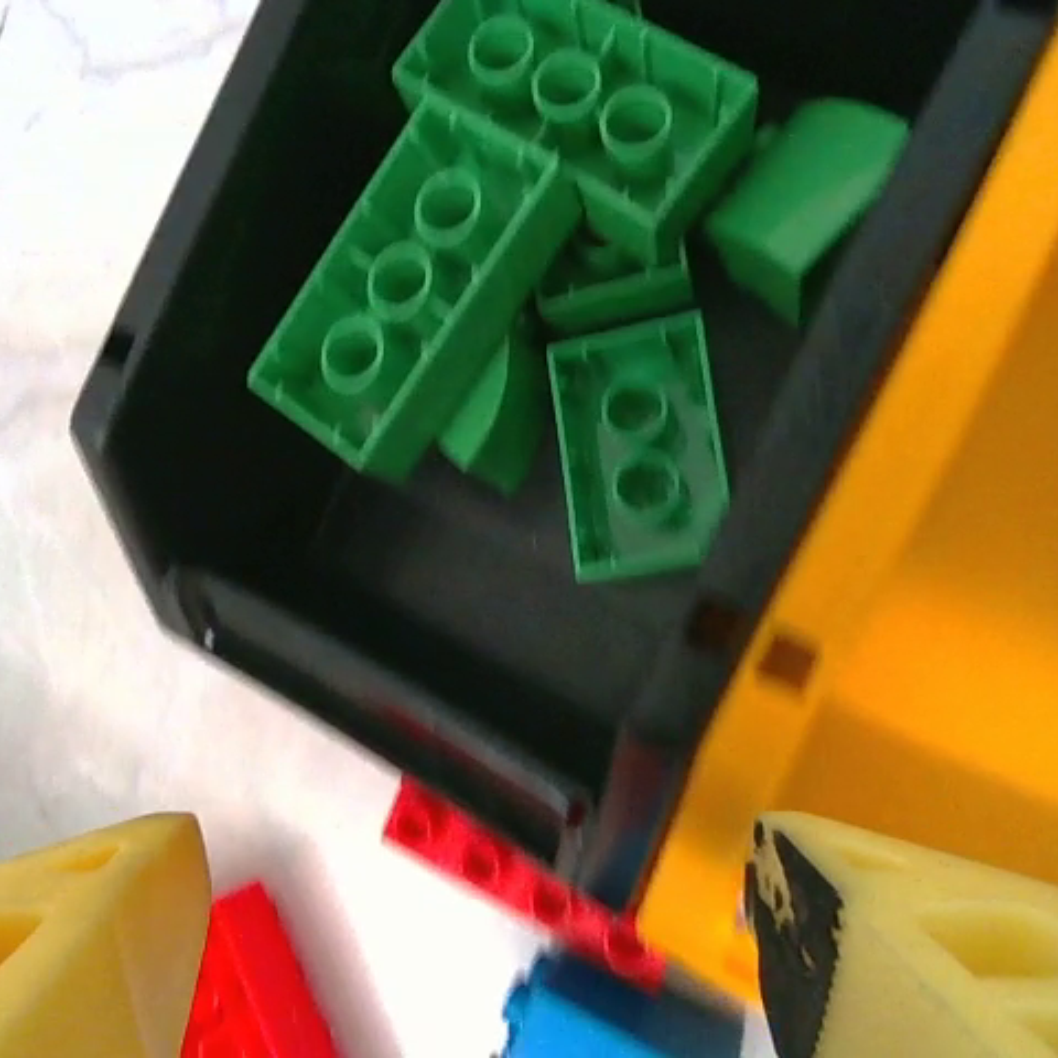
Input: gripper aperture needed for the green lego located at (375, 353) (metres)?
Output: 0.036 metres
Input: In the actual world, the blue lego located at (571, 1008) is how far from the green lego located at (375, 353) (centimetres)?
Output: 12.8 centimetres
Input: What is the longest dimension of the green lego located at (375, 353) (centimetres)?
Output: 6.4 centimetres
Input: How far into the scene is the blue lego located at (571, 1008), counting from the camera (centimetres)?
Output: 15.9 centimetres
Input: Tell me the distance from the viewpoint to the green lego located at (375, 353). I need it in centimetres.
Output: 16.8 centimetres
